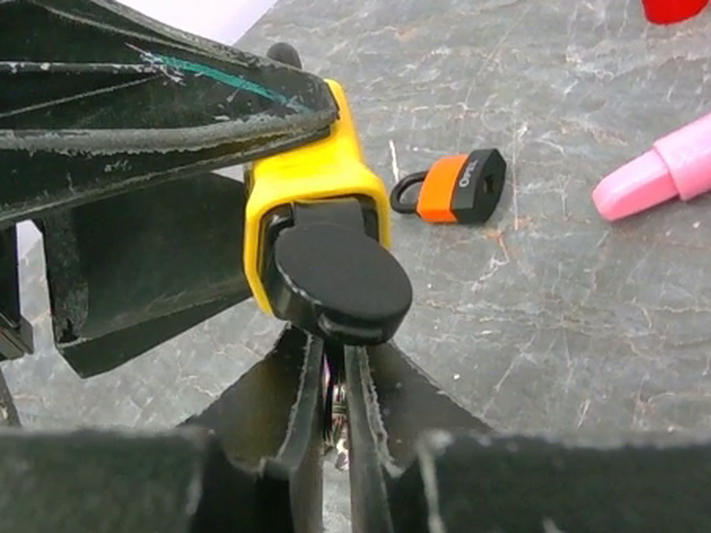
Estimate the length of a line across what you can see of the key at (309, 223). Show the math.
Actual size ≈ 2.9 cm
Edge pixels: (246, 240), (388, 203)
Size in the image = √((388 - 246)² + (240 - 203)²) = 147 px
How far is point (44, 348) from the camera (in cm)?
56.3
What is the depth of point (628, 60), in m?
0.41
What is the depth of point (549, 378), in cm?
31.0
